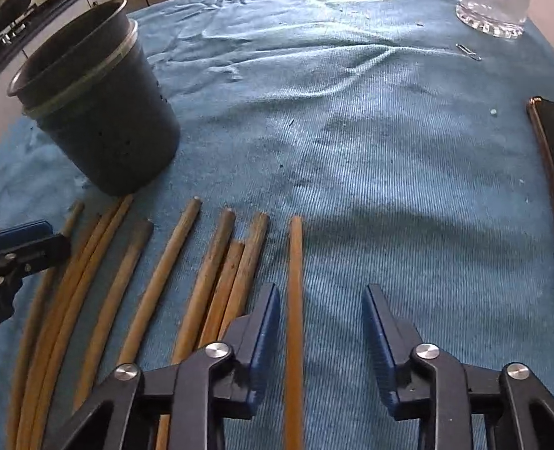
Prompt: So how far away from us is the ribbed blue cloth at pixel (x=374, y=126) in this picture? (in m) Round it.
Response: 0.17

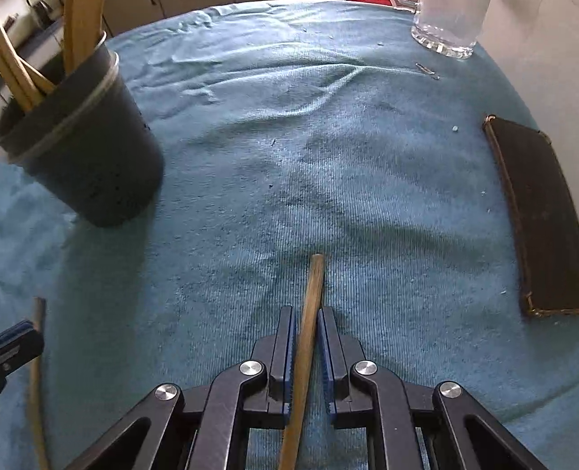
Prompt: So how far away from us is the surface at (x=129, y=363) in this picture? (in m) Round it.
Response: 0.12

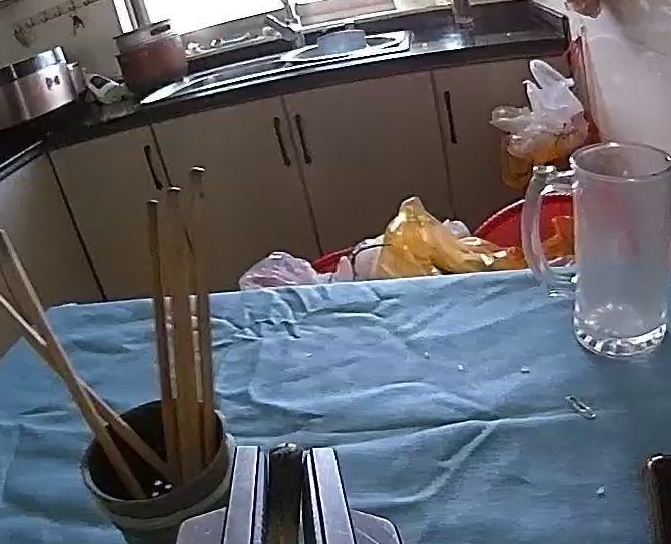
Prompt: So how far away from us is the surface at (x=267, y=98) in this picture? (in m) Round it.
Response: 1.48

